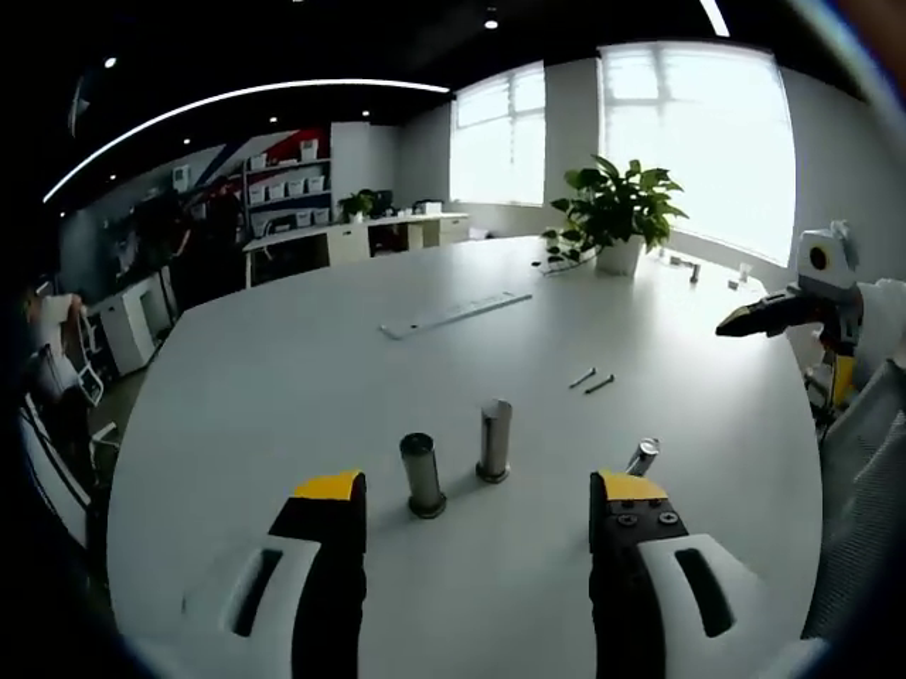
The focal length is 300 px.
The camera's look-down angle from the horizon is 27°.
